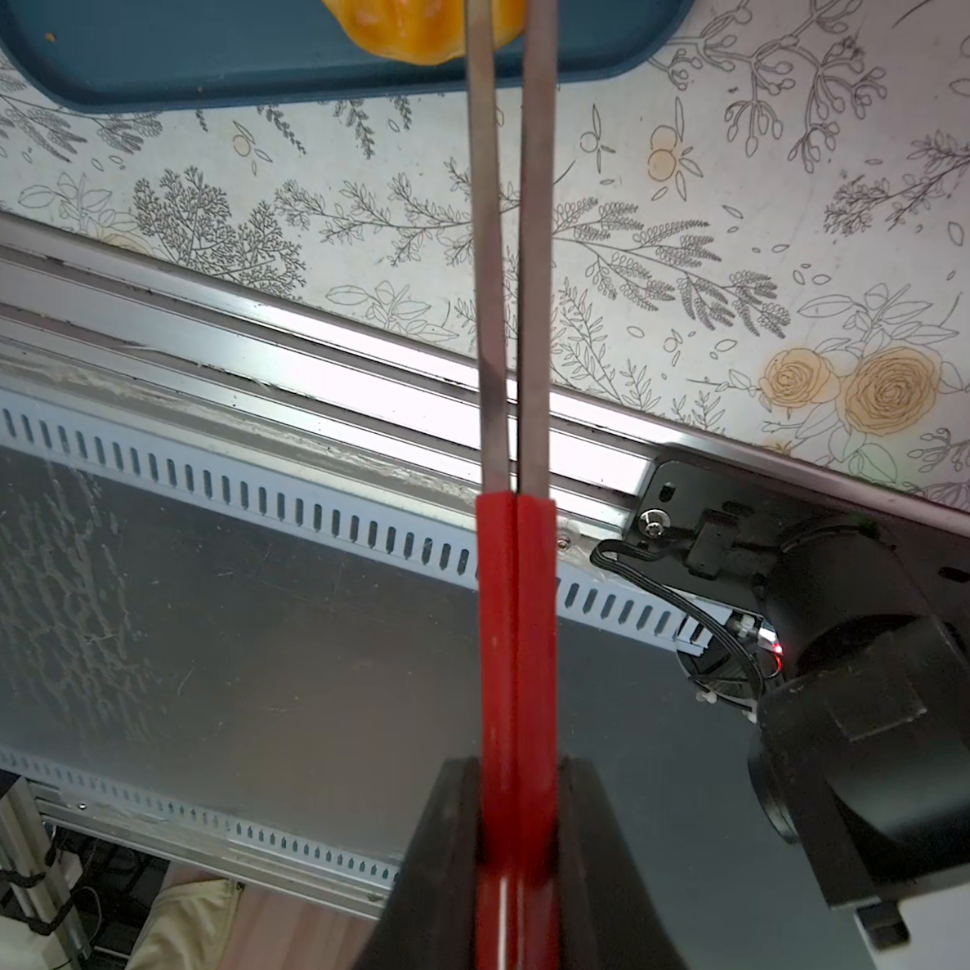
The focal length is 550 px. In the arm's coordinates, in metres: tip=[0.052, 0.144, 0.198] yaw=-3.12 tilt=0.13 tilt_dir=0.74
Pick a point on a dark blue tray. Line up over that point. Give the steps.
Dark blue tray: at (114, 55)
Where the gripper would land: (549, 370)
Error right in the picture ≈ -0.181 m
Error up in the picture ≈ 0.116 m
Picture right, in the arm's axes = (cos(yaw), sin(yaw)) = (cos(-3.12), sin(-3.12)) = (-1.000, -0.022)
Picture up, in the arm's axes = (-sin(yaw), cos(yaw)) = (0.022, -1.000)
Move = error right × picture right + error up × picture up = -0.181 × (-1.000, -0.022) + 0.116 × (0.022, -1.000) = (0.184, -0.112) m
New position = tip + move = (0.052, 0.144) + (0.184, -0.112) = (0.236, 0.032) m
Distance to move = √(0.184² + (-0.112)²) = 0.215 m
Already lined up (within 0.02 m)? 0.215 ≥ 0.02, so no
